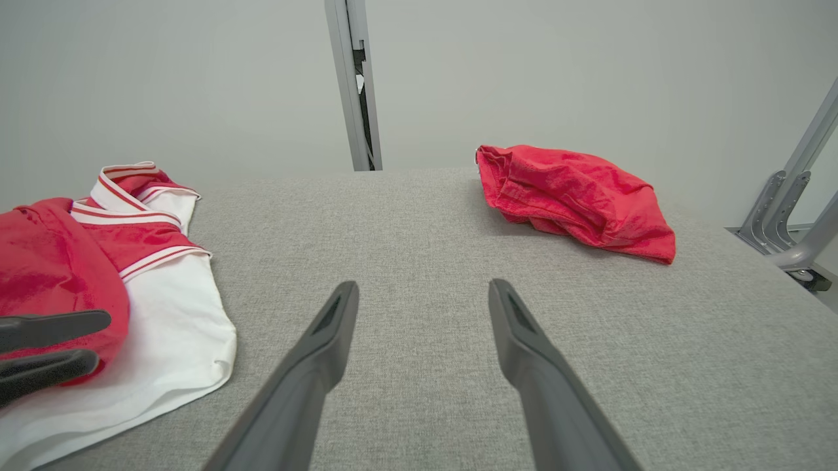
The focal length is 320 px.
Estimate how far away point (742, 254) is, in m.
0.276
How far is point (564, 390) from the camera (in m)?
0.066
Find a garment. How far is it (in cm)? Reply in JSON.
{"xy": [557, 188], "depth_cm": 25.8}
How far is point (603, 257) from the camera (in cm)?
26.1
